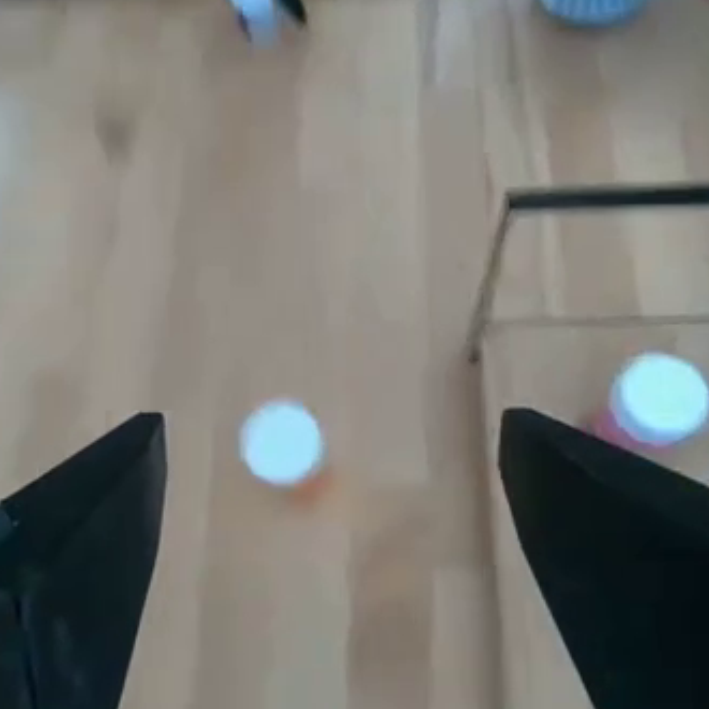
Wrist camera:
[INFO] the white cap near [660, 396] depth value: 318 mm
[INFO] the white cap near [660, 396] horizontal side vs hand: right
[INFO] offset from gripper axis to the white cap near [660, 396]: right: 166 mm, down: 84 mm
